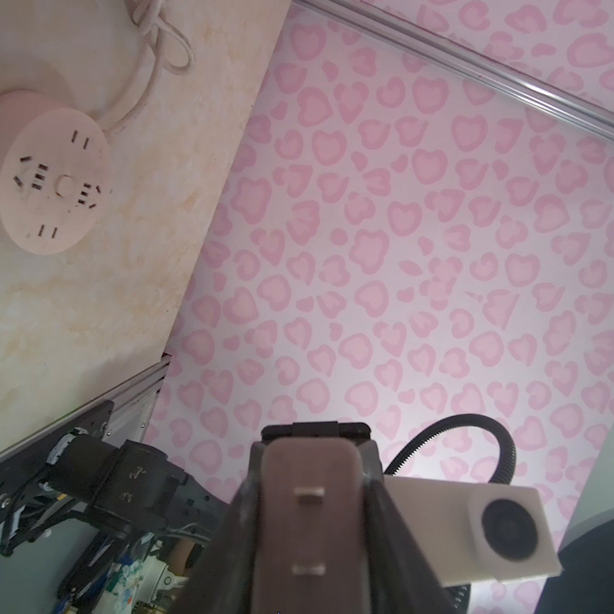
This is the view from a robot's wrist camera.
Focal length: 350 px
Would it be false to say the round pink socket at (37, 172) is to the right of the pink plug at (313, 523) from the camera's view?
Yes.

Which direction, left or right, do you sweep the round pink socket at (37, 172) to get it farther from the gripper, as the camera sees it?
Left.

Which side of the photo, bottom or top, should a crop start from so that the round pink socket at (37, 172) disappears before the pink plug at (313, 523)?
Top.

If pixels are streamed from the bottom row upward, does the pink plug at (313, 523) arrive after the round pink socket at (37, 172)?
No.

